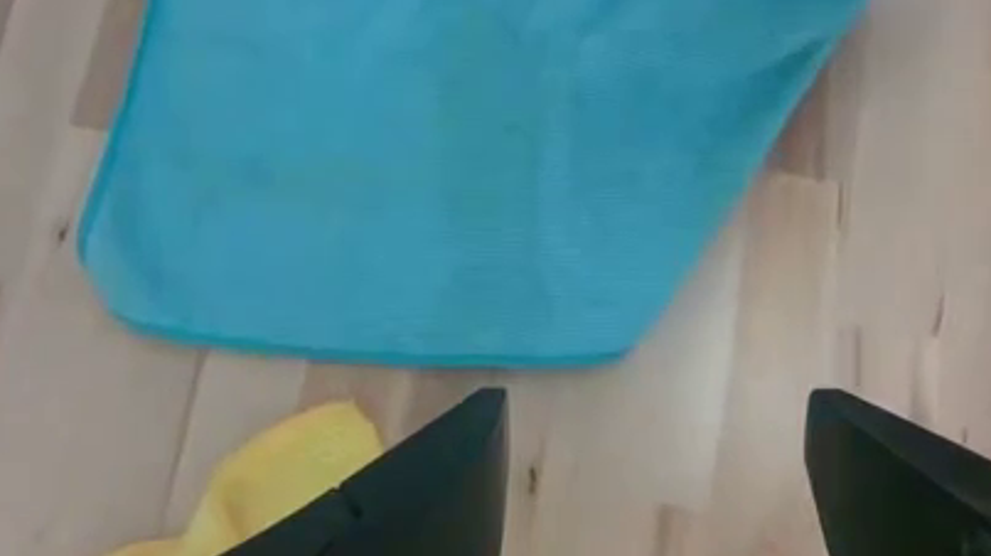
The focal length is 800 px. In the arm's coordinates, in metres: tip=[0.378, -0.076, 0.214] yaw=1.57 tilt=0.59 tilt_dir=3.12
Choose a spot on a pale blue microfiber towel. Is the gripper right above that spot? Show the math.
Pale blue microfiber towel: pixel (495, 28)
Where the gripper would land: (602, 452)
Offset right in the picture ≈ -0.049 m
Offset up in the picture ≈ 0.188 m
Picture right, in the arm's axes = (cos(yaw), sin(yaw)) = (cos(1.57), sin(1.57)) = (0.001, 1.000)
Picture up, in the arm's axes = (-sin(yaw), cos(yaw)) = (-1.000, 0.001)
Move = offset right * picture right + offset up * picture up = -0.049 * (0.001, 1.000) + 0.188 * (-1.000, 0.001) = (-0.188, -0.049) m
Goal = tip + move = (0.378, -0.076) + (-0.188, -0.049) = (0.190, -0.125) m
Distance to move = sqrt((-0.188)^2 + (-0.049)^2) = 0.194 m
Lined up (within 0.02 m)? 0.194 >= 0.02, so no
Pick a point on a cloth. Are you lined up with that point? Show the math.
Cloth: pixel (303, 456)
Where the gripper would land: (602, 452)
Offset right in the picture ≈ -0.121 m
Offset up in the picture ≈ -0.003 m
Picture right, in the arm's axes = (cos(yaw), sin(yaw)) = (cos(1.57), sin(1.57)) = (0.001, 1.000)
Picture up, in the arm's axes = (-sin(yaw), cos(yaw)) = (-1.000, 0.001)
Move = offset right * picture right + offset up * picture up = -0.121 * (0.001, 1.000) + (-0.003) * (-1.000, 0.001) = (0.003, -0.121) m
Goal = tip + move = (0.378, -0.076) + (0.003, -0.121) = (0.381, -0.197) m
Distance to move = sqrt(0.003^2 + (-0.121)^2) = 0.121 m
Lined up (within 0.02 m)? 0.121 >= 0.02, so no
